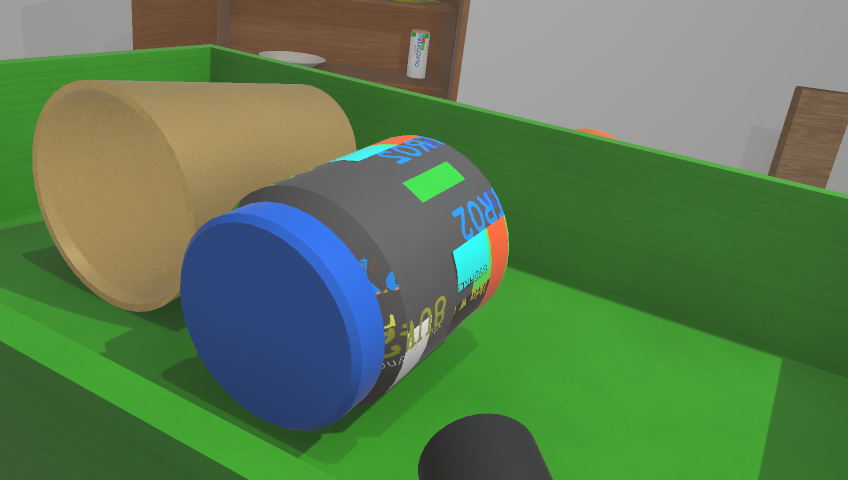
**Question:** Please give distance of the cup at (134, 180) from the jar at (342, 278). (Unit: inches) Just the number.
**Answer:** 6.5

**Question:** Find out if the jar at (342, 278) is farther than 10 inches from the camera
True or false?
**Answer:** False.

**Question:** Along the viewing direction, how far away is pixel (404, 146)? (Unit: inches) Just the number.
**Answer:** 9.9

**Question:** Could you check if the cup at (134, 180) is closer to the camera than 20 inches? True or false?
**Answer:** True.

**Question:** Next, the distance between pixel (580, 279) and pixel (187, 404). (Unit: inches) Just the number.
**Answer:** 10.0

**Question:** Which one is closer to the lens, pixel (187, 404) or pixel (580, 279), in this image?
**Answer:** pixel (187, 404)

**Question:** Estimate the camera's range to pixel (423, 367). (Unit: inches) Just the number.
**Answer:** 10.5

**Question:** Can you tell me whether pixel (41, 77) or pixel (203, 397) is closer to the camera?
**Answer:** pixel (203, 397)

